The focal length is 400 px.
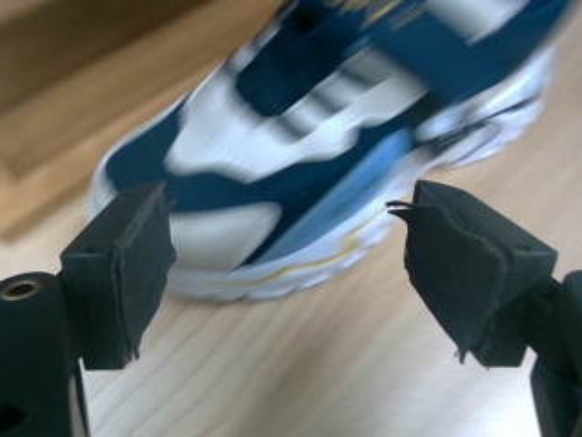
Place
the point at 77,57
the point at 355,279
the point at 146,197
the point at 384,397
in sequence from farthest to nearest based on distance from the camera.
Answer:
the point at 77,57 → the point at 355,279 → the point at 384,397 → the point at 146,197

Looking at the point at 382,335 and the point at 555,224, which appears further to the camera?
the point at 555,224

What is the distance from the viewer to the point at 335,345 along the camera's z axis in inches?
5.98

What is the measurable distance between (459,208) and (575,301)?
0.091 ft

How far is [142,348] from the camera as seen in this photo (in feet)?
0.485

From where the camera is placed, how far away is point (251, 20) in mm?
255

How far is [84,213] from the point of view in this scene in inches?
6.98

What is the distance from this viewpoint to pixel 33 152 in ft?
0.631

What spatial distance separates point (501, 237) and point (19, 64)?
0.897ft

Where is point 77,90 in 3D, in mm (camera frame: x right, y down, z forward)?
(-123, -74, 217)

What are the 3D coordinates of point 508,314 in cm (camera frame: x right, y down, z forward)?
(4.1, 1.8, 7.7)

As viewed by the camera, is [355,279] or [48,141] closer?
[355,279]

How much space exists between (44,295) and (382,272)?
0.131 metres

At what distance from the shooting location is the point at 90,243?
7.2 cm

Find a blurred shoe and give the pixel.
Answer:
[315,144]

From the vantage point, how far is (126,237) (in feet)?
0.245

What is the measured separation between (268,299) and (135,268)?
8.7 cm

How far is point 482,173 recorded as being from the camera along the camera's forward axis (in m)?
0.198
